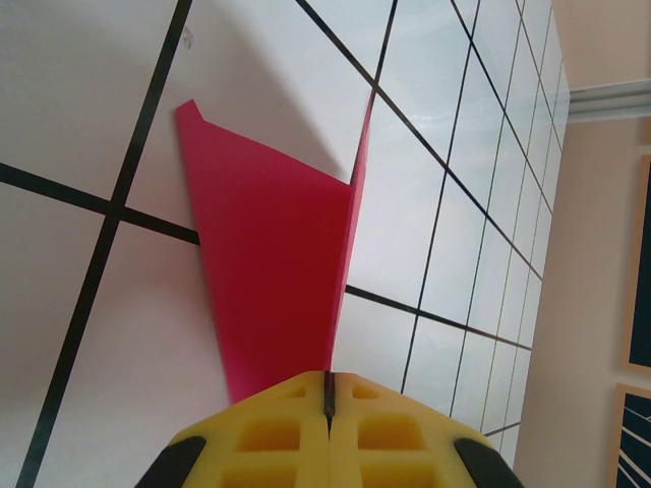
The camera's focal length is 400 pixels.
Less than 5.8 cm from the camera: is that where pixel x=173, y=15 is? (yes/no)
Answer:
no
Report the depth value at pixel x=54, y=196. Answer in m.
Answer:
Close to 0.096 m.
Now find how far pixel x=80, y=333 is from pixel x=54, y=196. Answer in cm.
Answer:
About 3.6 cm.
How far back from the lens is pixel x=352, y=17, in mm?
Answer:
Somewhere near 180 mm.
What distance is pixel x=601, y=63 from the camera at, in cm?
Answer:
Roughly 58.7 cm from the viewpoint.
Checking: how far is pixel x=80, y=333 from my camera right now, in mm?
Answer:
Somewhere near 104 mm.
